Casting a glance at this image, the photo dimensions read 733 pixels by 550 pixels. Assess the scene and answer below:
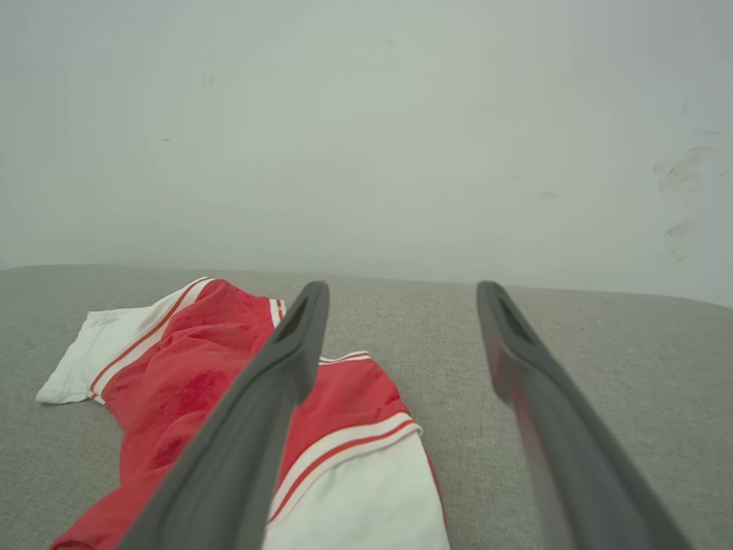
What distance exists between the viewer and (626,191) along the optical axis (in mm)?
531

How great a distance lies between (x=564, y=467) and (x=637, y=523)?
0.040ft

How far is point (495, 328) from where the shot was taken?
0.283ft

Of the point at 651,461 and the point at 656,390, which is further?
the point at 656,390

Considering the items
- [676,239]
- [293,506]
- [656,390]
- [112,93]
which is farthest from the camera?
[112,93]

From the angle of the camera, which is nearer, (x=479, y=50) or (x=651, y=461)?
(x=651, y=461)

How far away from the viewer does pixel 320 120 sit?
0.598 metres

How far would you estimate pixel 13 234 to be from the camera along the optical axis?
2.828 ft

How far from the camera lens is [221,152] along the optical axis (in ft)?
2.168

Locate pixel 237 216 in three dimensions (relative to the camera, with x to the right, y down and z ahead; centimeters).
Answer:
(-23.6, -10.8, 70.6)

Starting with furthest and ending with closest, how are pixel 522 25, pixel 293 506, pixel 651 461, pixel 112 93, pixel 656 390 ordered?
pixel 112 93
pixel 522 25
pixel 656 390
pixel 651 461
pixel 293 506

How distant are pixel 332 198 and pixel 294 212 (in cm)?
7.8

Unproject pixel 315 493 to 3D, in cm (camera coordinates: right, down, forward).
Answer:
(-2.4, 10.4, 17.8)

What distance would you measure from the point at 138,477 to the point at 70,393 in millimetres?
163

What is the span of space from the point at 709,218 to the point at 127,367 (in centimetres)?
76.5

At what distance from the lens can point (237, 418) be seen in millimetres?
71

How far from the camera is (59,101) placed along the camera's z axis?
69.4 centimetres

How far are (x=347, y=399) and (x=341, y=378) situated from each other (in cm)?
2.3

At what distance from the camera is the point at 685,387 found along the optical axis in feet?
0.886

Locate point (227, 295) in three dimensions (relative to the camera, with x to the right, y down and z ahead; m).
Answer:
(-0.142, 0.021, 0.397)

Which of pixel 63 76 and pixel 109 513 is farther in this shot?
pixel 63 76

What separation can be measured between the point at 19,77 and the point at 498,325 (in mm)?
974

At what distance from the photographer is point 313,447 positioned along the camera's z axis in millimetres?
196
